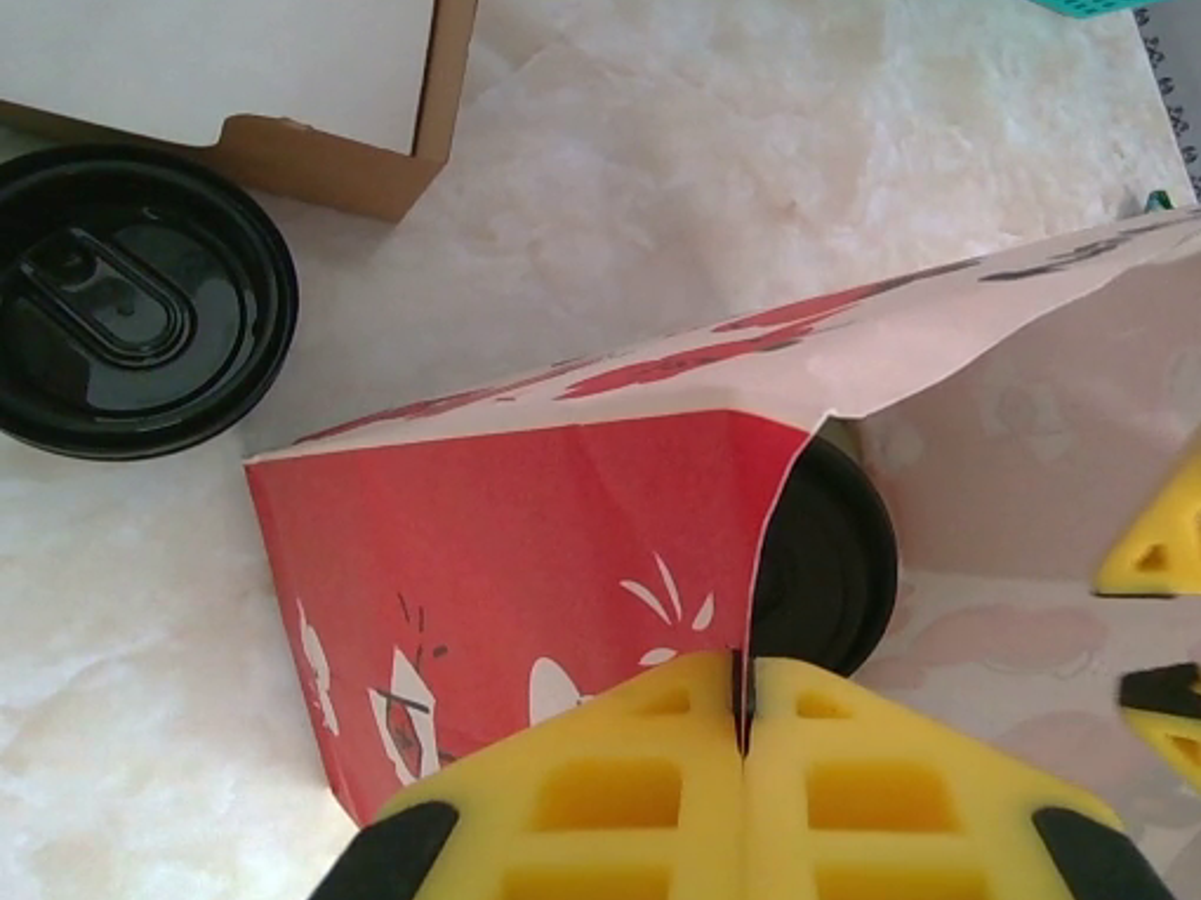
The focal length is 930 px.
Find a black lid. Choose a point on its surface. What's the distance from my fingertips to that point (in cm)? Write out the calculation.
Where the fingertips would meet: pixel (745, 706), depth ≈ 9.4 cm
Black lid: pixel (149, 288), depth ≈ 27.1 cm
Forward = object depth − fingertip depth = 27.1 − 9.4 = 17.7 cm
Right of the fingertips ≈ -17.4 cm
Down from the fingertips ≈ -5.8 cm
Straight-line distance = √(forward² + right² + down²) = √(17.7² + (-17.4)² + (-5.8)²) = 25.5 cm
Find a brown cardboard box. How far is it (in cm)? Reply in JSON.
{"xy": [286, 159], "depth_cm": 28.5}
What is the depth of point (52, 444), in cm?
23.9
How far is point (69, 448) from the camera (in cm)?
24.1
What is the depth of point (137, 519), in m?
0.28
